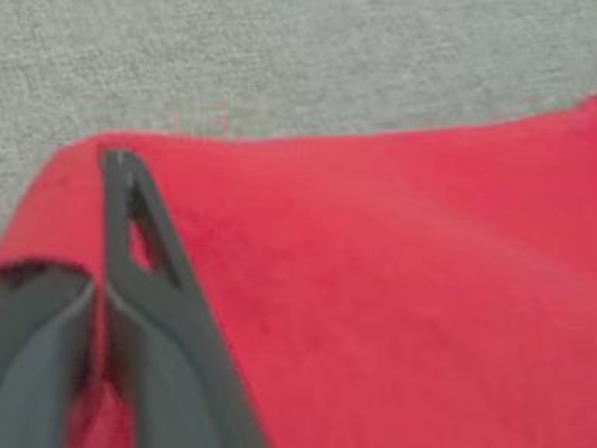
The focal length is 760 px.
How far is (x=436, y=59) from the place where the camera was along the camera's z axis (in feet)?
0.77

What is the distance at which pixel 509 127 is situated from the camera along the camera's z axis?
0.736 ft

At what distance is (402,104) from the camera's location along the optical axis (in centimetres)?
22.1

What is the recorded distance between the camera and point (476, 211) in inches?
8.00
